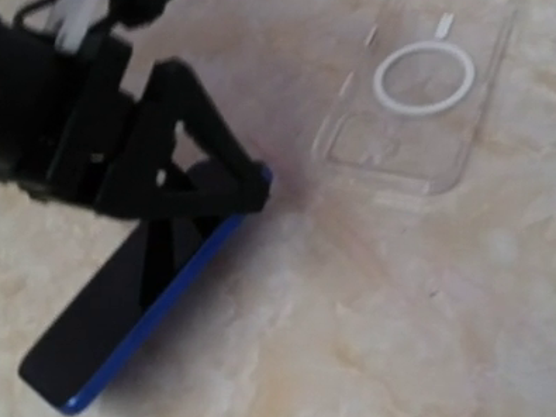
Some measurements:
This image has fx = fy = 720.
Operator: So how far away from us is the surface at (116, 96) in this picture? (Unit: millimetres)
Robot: ~269 mm
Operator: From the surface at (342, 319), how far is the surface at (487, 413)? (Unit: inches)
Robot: ~3 in
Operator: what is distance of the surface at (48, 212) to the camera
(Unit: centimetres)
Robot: ~41 cm
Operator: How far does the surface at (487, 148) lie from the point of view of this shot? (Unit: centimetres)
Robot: ~34 cm
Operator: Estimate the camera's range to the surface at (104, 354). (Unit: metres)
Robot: ~0.29 m
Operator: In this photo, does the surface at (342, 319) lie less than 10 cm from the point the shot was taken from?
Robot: No
